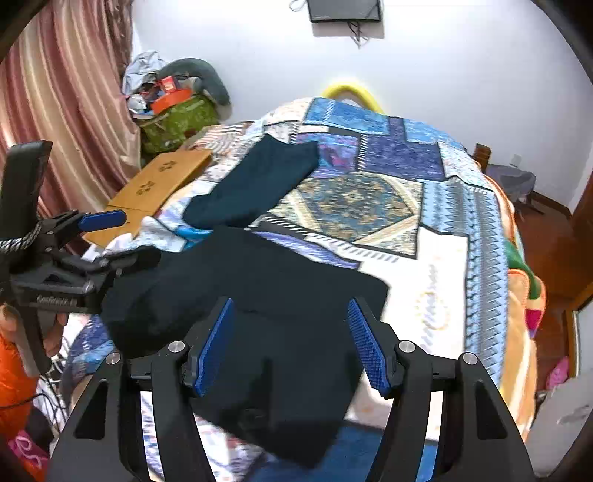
In terms of distance to the camera, which is greater: pixel [392, 149] or the patchwork quilt at [393, 208]?
pixel [392, 149]
ok so pixel [219, 56] and pixel [231, 194], which one is further away from the camera in this shot
pixel [219, 56]
Could you check which is nearer to the camera, pixel [144, 199] or pixel [386, 246]?
pixel [386, 246]
For pixel [365, 157] and pixel [196, 378], whose distance to the camera is larger?
pixel [365, 157]
Pixel [196, 378] to the patchwork quilt at [393, 208], how far (cm)?
36.2 centimetres
